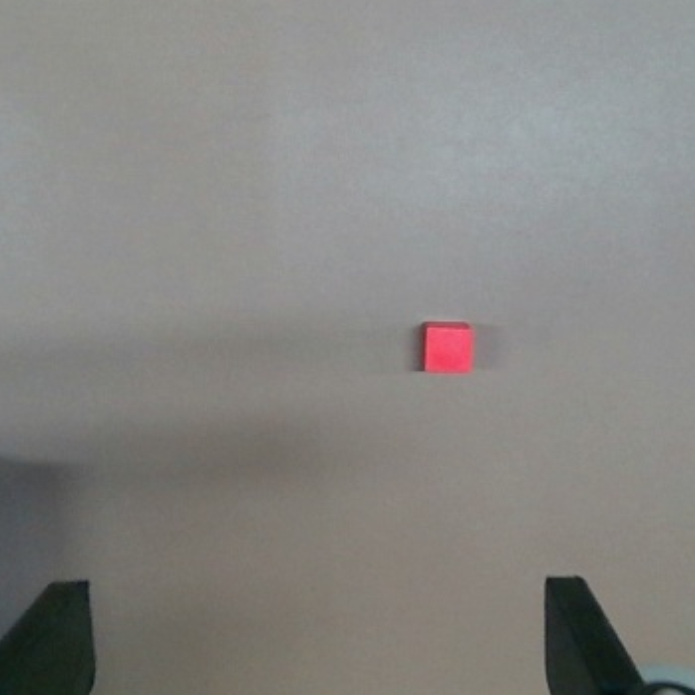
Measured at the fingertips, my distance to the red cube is 17.3 inches.
